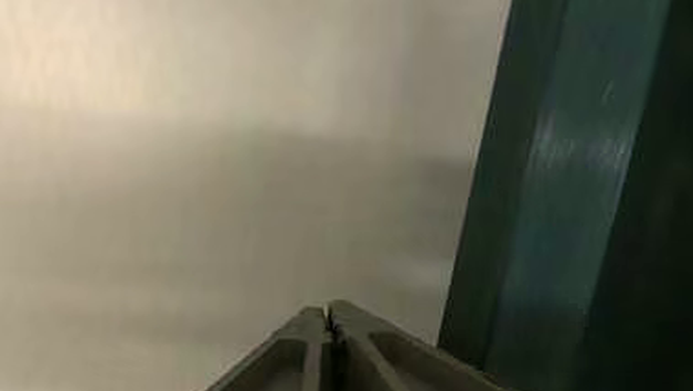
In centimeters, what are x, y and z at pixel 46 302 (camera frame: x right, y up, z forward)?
(-7.6, -2.7, 19.5)

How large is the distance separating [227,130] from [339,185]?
3.1 centimetres

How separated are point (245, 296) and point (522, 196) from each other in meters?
0.105

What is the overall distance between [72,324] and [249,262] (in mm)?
48

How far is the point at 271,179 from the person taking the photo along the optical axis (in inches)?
7.77

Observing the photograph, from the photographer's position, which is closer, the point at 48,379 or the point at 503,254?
the point at 503,254

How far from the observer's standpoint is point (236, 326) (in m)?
0.204

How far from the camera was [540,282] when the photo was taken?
118 millimetres

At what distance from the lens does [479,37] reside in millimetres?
196

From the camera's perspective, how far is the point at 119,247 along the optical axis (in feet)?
0.640

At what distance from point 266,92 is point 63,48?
5.0cm

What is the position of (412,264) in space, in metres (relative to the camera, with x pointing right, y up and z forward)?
(0.016, -0.018, 0.207)

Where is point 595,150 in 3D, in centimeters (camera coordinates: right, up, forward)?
(3.5, 0.6, 11.5)

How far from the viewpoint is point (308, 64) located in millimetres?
193

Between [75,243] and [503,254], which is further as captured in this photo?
[75,243]

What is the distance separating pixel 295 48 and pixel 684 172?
94 millimetres

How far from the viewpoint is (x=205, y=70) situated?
0.189 m

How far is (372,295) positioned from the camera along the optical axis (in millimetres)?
207

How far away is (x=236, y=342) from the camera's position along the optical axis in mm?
204

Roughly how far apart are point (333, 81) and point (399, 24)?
0.069 feet

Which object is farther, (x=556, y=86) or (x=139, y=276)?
(x=139, y=276)
